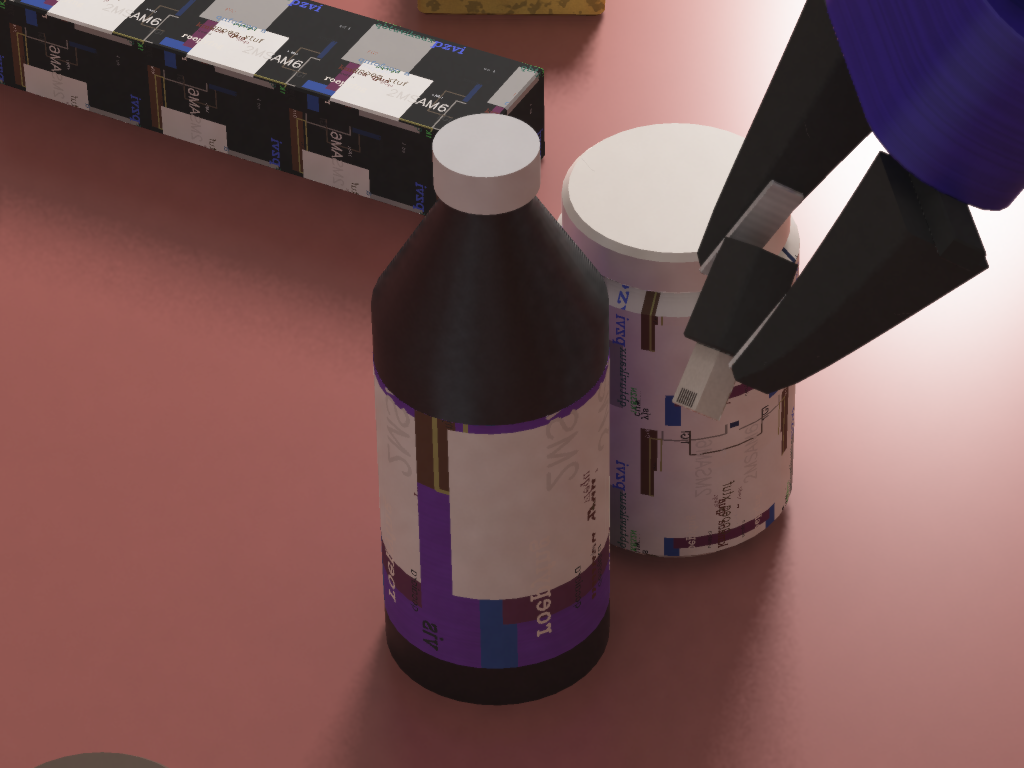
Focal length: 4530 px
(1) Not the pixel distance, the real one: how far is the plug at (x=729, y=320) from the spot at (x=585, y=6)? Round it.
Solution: ~0.6m
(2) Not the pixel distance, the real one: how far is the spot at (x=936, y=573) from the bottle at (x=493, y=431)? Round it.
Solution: ~0.2m
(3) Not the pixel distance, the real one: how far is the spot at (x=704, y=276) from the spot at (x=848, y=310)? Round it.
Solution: ~0.3m
